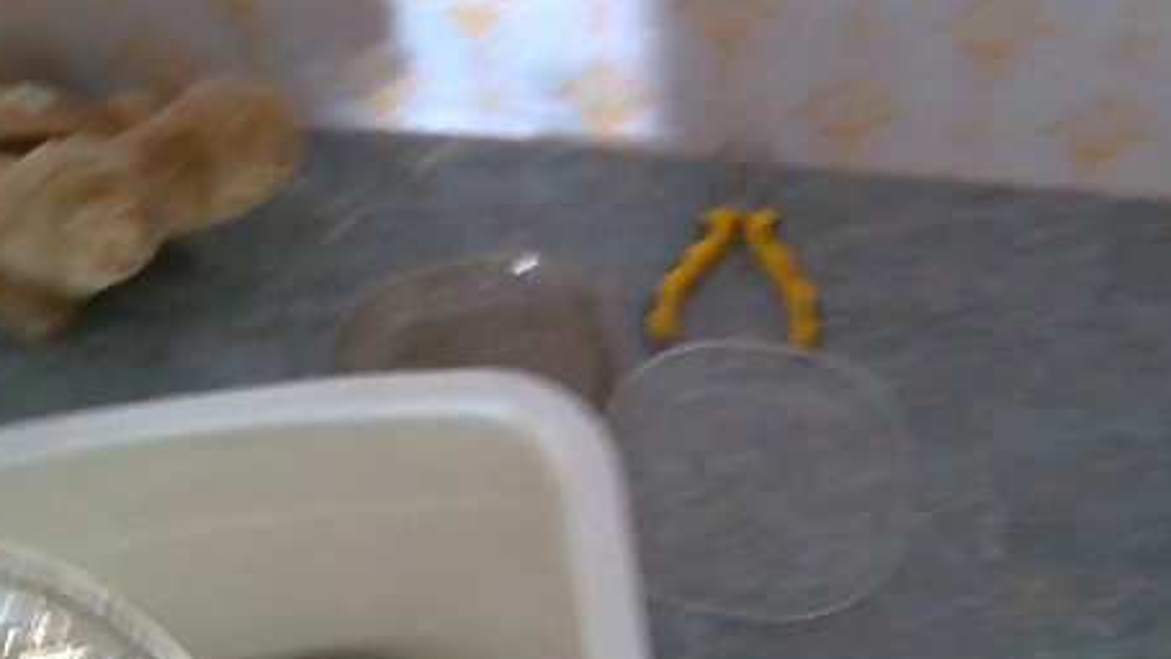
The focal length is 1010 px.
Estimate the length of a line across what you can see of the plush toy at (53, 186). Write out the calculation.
Actual size ≈ 13.6 cm
Edge pixels: (26, 335), (70, 100)
Size in the image = √((70 - 26)² + (335 - 100)²) = 239 px
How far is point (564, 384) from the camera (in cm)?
51.9
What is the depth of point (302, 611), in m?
0.387
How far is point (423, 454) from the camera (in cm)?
31.9
